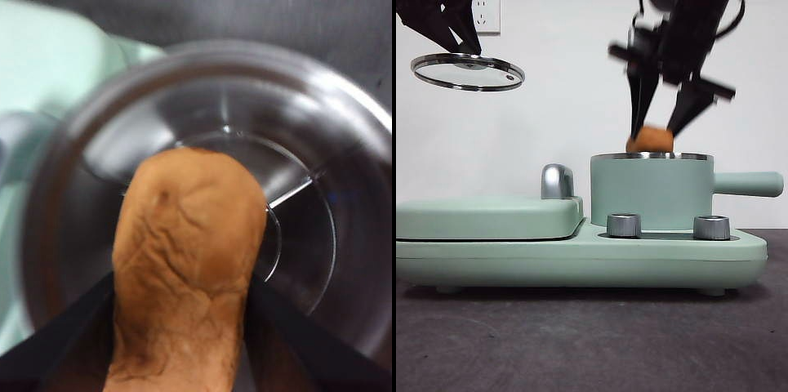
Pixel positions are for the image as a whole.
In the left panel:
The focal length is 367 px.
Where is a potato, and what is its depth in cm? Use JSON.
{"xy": [185, 270], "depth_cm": 10.3}
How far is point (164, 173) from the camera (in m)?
0.108
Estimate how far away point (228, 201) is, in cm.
10.6
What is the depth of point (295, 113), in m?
0.133
